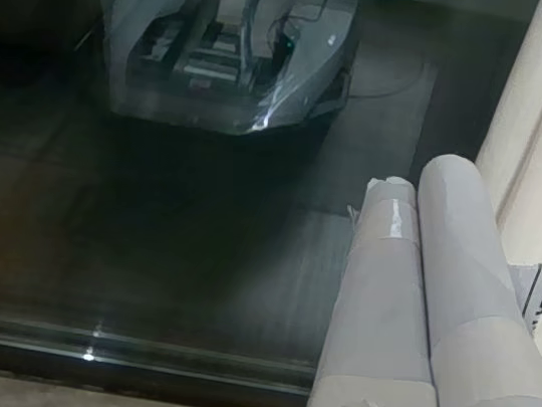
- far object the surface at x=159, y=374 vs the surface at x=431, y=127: the surface at x=159, y=374
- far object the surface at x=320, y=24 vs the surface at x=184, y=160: the surface at x=184, y=160
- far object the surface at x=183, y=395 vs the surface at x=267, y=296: the surface at x=183, y=395
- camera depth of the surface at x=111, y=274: 92.6 cm
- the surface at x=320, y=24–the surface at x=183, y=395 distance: 65.9 cm
